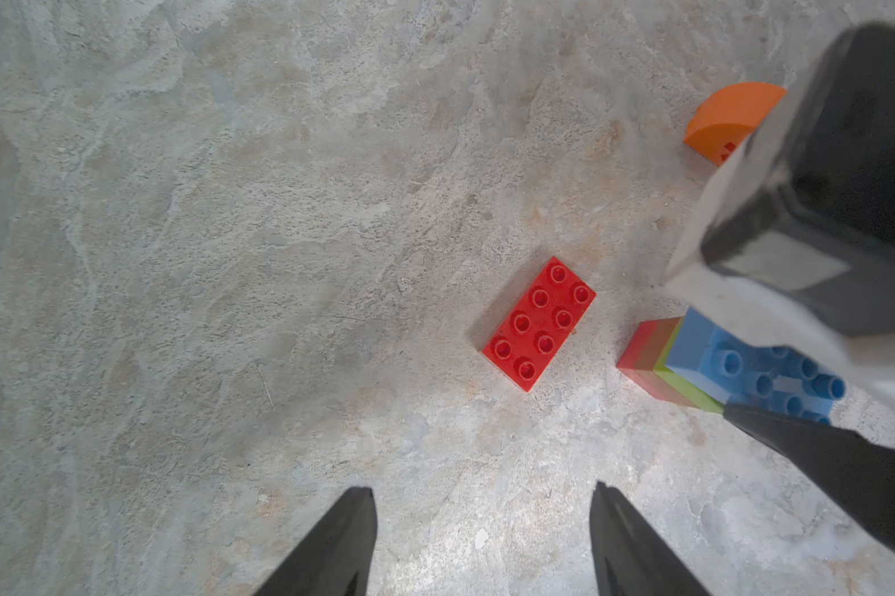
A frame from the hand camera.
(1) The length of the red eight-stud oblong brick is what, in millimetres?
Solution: 62
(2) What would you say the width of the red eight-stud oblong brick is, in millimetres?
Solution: 31
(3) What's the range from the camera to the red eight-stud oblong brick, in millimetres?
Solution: 198
